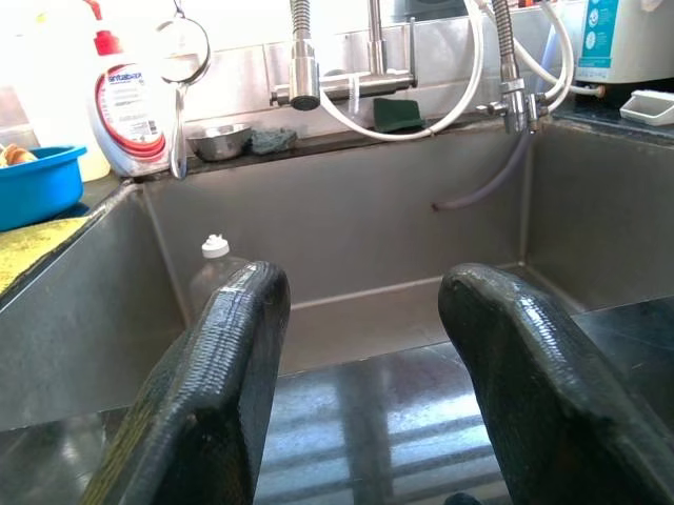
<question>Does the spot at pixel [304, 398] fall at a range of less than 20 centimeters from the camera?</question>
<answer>yes</answer>
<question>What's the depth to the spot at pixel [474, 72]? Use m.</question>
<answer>approximately 0.549 meters</answer>
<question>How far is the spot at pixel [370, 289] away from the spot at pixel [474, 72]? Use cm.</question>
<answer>approximately 32.5 centimeters</answer>
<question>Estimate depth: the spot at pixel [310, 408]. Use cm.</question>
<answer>approximately 12.1 centimeters</answer>
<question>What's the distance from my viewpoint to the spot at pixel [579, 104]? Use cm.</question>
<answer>approximately 53.2 centimeters</answer>
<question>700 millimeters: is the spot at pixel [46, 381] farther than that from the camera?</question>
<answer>no</answer>
